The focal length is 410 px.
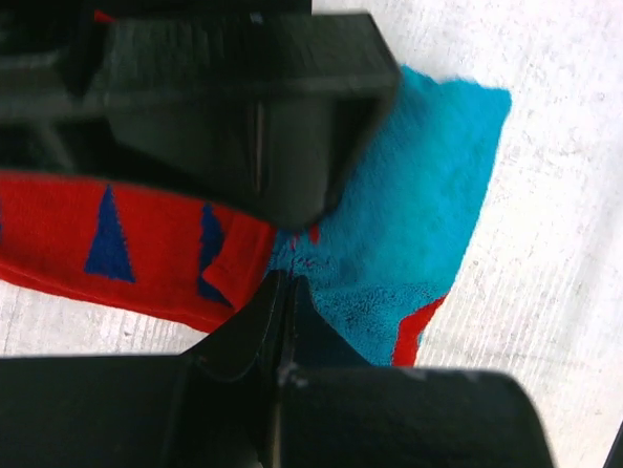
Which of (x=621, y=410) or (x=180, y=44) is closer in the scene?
(x=180, y=44)

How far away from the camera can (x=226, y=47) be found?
0.070 m

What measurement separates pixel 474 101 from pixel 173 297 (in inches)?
5.38

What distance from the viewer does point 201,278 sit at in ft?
0.550

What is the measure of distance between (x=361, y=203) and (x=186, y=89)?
0.282ft

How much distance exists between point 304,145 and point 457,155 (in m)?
0.069

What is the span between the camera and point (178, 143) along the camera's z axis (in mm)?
96

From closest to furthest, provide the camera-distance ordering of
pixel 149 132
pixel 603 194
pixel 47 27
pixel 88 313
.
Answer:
pixel 47 27 < pixel 149 132 < pixel 88 313 < pixel 603 194

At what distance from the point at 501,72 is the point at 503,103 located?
0.047 m

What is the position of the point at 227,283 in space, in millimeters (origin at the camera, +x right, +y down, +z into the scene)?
(-34, 20, 164)

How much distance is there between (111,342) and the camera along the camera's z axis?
0.174 m

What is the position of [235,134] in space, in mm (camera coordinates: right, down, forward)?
(-18, -23, 96)

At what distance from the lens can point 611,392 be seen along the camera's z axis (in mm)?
228

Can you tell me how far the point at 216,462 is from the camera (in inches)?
1.96

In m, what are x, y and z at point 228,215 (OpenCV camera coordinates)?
(-0.033, -0.007, 0.165)

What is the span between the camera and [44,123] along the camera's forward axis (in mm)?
73

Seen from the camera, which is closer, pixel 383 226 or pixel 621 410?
pixel 383 226

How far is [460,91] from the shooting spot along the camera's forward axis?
144 mm

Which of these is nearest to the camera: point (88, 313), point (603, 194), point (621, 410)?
point (88, 313)

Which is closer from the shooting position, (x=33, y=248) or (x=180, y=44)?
(x=180, y=44)

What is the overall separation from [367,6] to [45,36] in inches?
5.62

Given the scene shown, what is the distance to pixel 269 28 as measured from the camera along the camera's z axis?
0.073 metres

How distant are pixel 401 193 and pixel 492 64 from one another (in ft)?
0.293
